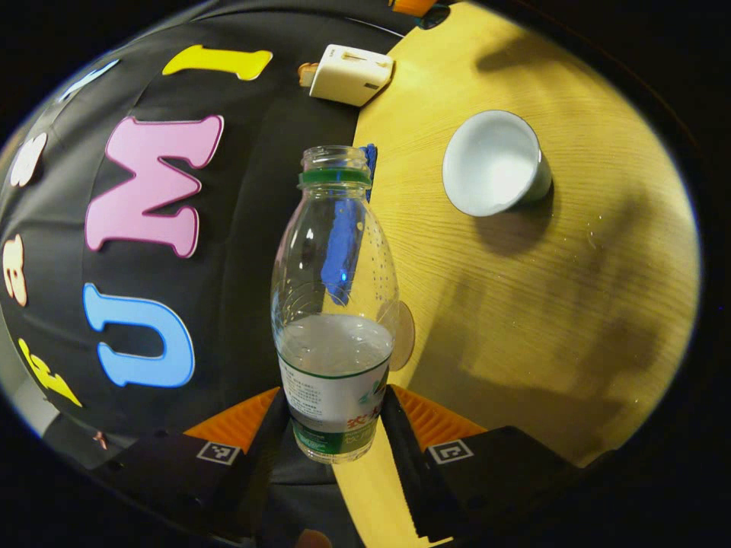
How much farther than point x=317, y=334 is point x=188, y=420 from the camera?
Answer: Point x=188, y=420 sits 37.3 centimeters further back.
Need depth of point x=412, y=428 from the camera.
Answer: The depth is 9.1 centimeters.
What is the distance between the camera and point x=151, y=197?
Answer: That's 33.8 centimeters.
What depth does the camera see point x=327, y=201 at?
Answer: Depth: 9.4 centimeters.
